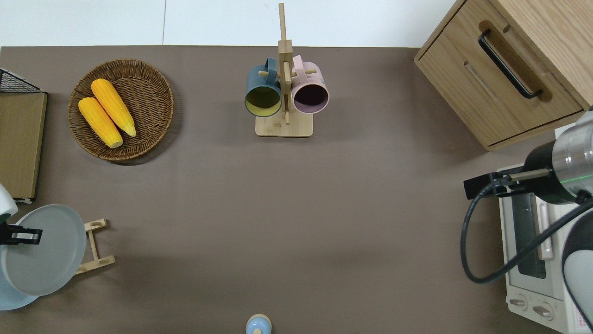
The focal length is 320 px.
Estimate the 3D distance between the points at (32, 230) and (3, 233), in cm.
5.3
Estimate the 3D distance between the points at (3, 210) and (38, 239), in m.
0.121
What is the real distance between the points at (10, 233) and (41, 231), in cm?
4.2
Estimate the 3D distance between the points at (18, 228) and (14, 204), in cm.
13.5
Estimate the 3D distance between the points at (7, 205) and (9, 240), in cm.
10.6
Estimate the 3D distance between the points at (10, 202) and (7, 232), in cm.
9.1
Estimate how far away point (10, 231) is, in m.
0.527
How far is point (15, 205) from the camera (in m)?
0.473
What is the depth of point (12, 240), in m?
0.531
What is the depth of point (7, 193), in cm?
47.3
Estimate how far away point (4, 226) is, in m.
0.514
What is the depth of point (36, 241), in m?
0.555
